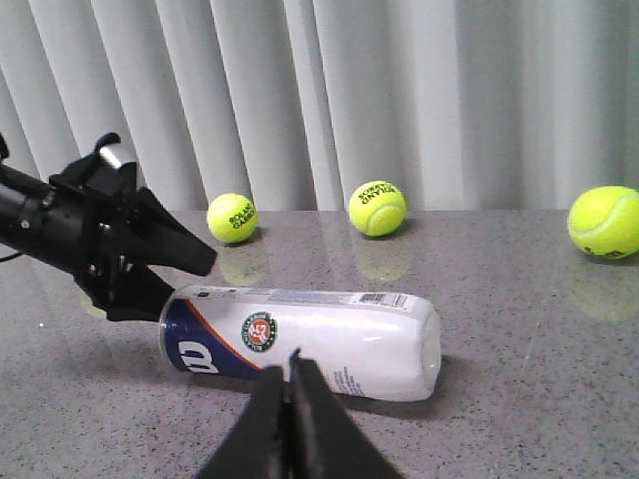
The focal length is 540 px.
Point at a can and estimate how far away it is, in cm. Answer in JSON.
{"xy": [371, 340], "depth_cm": 35.2}
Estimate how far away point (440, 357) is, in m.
0.418
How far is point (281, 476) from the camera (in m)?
0.077
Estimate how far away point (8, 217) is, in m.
0.382
